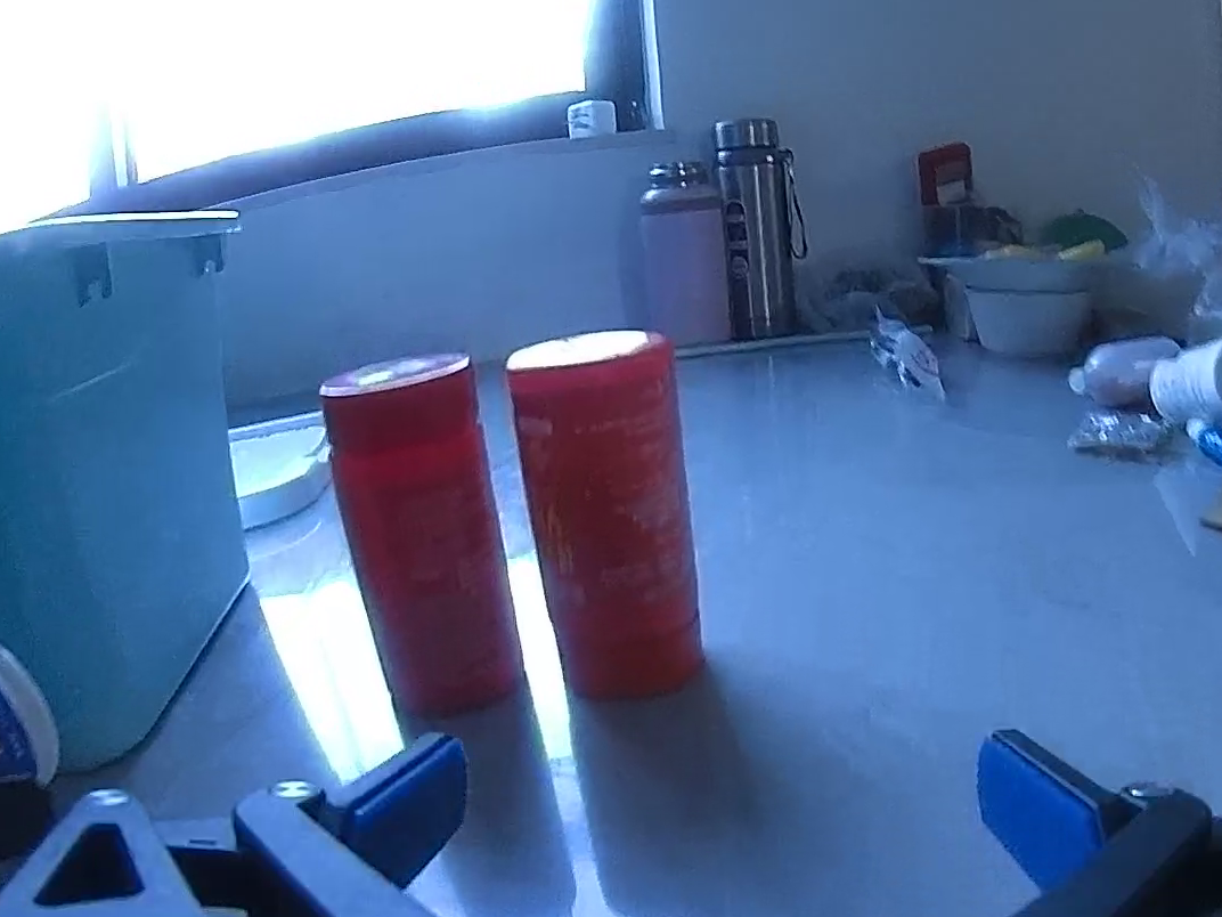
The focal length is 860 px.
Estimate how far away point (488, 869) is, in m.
0.19
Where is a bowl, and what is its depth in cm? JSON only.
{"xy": [1044, 322], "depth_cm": 67.7}
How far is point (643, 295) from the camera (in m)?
0.93
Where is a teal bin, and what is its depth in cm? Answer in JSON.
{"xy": [25, 394], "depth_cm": 18.1}
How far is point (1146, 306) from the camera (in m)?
0.66
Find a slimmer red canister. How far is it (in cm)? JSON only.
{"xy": [595, 404], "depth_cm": 22.8}
